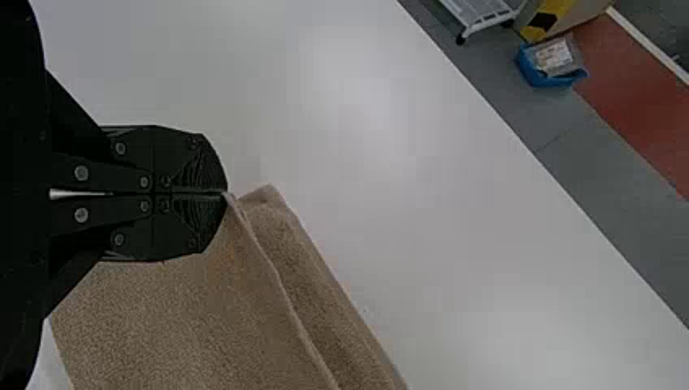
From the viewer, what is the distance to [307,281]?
0.869 ft

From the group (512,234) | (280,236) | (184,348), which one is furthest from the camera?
(512,234)

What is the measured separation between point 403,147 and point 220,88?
184 mm

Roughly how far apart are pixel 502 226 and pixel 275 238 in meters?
0.211

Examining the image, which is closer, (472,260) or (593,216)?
(472,260)

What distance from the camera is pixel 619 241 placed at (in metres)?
1.399

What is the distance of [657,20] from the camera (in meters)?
2.352

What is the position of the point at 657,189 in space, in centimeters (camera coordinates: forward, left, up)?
(159.5, -143.1, 1.9)

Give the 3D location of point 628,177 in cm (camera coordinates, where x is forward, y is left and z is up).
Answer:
(158.2, -128.7, 7.1)

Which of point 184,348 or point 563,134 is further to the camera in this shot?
point 563,134

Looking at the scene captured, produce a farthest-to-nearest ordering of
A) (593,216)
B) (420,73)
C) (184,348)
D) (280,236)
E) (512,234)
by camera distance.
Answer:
(593,216)
(420,73)
(512,234)
(280,236)
(184,348)

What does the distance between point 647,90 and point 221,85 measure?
247.1 cm

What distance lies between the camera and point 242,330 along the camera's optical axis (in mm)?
241

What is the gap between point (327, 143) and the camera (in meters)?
0.329

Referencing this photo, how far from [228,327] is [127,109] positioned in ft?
0.668

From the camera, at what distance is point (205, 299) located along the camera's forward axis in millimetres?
245

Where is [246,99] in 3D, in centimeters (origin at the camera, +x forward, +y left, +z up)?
(33.0, 9.3, 8.8)

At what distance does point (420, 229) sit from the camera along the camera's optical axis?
31.0 cm

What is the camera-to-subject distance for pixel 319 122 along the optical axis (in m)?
0.338

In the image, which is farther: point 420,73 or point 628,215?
point 628,215

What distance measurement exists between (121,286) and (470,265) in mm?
270

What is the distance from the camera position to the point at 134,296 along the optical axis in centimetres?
23.6

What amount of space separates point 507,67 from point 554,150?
19.33 inches
